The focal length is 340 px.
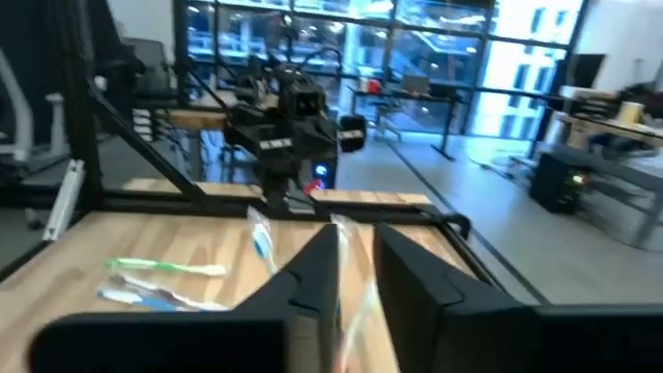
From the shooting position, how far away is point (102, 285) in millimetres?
471

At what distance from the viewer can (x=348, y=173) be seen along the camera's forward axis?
3296 mm

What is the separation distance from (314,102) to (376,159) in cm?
334.6

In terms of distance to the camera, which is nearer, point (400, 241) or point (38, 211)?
point (400, 241)

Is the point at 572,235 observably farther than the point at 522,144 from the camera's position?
No

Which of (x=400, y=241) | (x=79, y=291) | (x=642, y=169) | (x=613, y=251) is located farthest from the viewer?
(x=642, y=169)

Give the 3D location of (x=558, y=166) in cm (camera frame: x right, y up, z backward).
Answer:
(197.4, 15.6, -288.4)

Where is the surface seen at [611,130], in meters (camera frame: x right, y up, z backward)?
(2.275, 0.438, -2.697)

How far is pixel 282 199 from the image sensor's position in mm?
708

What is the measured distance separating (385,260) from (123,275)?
522mm

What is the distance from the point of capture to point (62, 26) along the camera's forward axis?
546 mm

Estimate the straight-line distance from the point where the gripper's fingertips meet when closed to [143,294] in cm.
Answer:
45.8

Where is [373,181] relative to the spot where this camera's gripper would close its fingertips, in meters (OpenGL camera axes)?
(0.398, 0.043, -3.044)

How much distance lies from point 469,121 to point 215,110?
3.799 metres

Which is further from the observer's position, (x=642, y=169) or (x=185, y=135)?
(x=642, y=169)

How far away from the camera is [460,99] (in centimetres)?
412.6

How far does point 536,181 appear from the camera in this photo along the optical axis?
124.31 inches

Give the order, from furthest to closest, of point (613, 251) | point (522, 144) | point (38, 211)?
point (522, 144)
point (613, 251)
point (38, 211)

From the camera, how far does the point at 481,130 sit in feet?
15.036

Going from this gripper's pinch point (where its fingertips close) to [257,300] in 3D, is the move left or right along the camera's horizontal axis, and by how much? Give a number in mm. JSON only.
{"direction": "left", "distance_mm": 24}

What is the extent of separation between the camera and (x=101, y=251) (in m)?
0.543

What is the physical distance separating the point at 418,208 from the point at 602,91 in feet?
11.900

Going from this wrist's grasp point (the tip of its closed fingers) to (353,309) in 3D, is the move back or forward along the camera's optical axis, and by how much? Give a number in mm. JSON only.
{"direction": "forward", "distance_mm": 373}

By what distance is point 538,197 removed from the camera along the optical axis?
310.5cm

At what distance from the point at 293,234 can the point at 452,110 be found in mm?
4005

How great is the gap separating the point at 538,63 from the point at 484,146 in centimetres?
123.0

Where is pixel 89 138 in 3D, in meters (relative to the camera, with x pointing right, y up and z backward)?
(-0.440, 0.084, -0.615)
